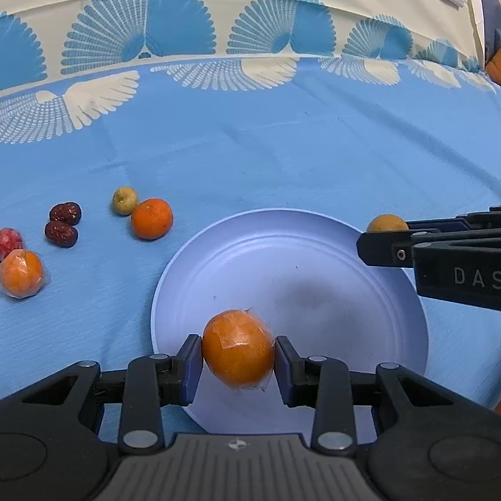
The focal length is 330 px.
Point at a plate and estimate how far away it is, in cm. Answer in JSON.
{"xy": [290, 265], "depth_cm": 26.6}
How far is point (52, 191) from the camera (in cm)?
31.0
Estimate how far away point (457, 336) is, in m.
0.237
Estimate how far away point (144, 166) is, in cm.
33.9
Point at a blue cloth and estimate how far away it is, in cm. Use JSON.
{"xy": [337, 145], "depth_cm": 39.2}
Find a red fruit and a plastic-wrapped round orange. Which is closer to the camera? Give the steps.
Red fruit: at (8, 239), depth ≈ 23.9 cm
Plastic-wrapped round orange: at (238, 346), depth ≈ 13.9 cm
Comparison: 13.9 < 23.9
Closer: plastic-wrapped round orange
